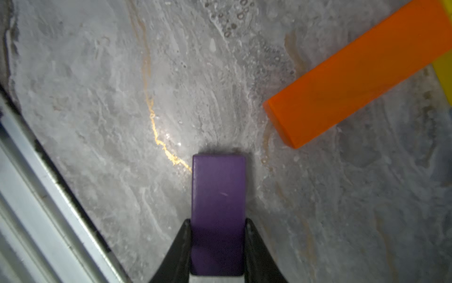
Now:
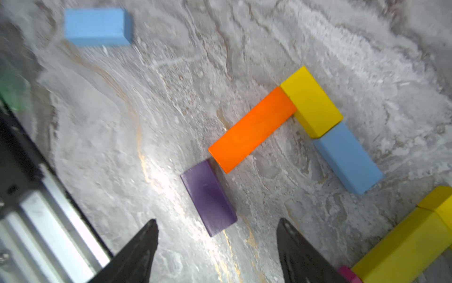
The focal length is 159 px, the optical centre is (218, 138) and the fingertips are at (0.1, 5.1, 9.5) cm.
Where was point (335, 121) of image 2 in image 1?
out of view
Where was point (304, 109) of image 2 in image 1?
out of view
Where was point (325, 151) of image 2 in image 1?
out of view
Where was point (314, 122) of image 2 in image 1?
out of view
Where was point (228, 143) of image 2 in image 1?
[307, 95]
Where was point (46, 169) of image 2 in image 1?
[6, 103]
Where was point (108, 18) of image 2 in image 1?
out of view
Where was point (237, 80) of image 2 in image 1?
out of view
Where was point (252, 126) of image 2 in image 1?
[358, 69]
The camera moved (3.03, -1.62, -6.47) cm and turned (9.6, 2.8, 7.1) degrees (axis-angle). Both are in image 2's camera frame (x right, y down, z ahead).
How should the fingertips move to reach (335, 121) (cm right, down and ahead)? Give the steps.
Same point in image 1: out of view, so can't triangulate
Depth by eye ≈ 15.0 cm
Right of the camera = (x - centre x) · depth / focal length = (335 - 218) · 15.0 / 159 = 11.0 cm
Down from the camera = (y - centre y) · depth / focal length = (121 - 138) · 15.0 / 159 = -1.6 cm
From the fingertips = (right, down, depth) - fingertips = (11.0, -1.6, 15.0) - (0.1, 5.1, 9.5) = (10.9, -6.7, 5.5) cm
Between the fingers? no
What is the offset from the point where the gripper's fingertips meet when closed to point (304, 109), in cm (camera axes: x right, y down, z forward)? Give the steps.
Same point in image 1: out of view, so can't triangulate
Depth by eye ≈ 15.2 cm
Right of the camera ≈ 8.3 cm
Down from the camera ≈ -2.6 cm
From the fingertips = (right, down, depth) - fingertips = (8.3, -2.6, 15.2) - (0.1, 5.1, 9.5) = (8.2, -7.7, 5.7) cm
Between the fingers? no
